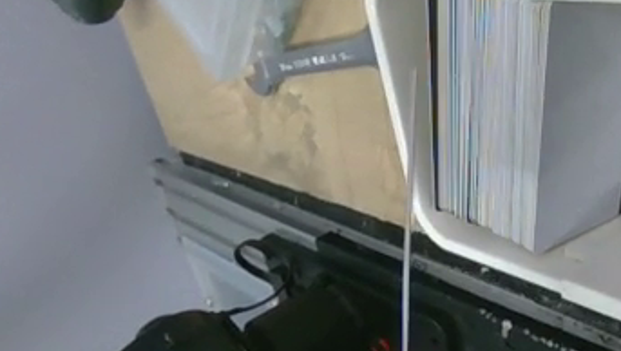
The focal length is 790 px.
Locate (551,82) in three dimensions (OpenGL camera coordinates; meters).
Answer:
(0.064, 0.025, -0.205)

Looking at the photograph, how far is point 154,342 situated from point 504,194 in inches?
9.67

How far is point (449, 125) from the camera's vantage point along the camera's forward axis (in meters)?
0.253

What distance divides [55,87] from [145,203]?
12.5cm

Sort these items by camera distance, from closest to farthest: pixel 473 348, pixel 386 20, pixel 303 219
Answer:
1. pixel 386 20
2. pixel 473 348
3. pixel 303 219

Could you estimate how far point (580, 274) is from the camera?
0.728 ft

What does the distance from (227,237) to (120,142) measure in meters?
0.137

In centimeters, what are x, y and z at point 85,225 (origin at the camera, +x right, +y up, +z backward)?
(-19.0, -4.5, -70.5)

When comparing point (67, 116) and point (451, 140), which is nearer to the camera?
point (451, 140)

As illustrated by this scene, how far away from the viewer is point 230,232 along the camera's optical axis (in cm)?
63.4

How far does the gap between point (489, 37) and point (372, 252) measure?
9.90 inches

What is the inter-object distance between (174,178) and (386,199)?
1.027 ft

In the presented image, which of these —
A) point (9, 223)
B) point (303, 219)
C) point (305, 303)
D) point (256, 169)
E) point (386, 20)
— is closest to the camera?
point (386, 20)

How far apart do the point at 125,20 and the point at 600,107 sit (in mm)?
479

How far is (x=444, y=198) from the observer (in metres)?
0.270

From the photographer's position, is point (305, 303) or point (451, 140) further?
point (305, 303)

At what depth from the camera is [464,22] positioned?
228mm

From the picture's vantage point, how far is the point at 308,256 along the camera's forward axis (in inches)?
20.01

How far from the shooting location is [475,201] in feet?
0.845

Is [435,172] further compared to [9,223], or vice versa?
[9,223]

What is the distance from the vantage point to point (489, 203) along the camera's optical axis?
0.823ft

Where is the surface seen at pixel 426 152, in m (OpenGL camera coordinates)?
(0.040, 0.008, -0.268)

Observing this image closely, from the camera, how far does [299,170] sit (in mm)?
491
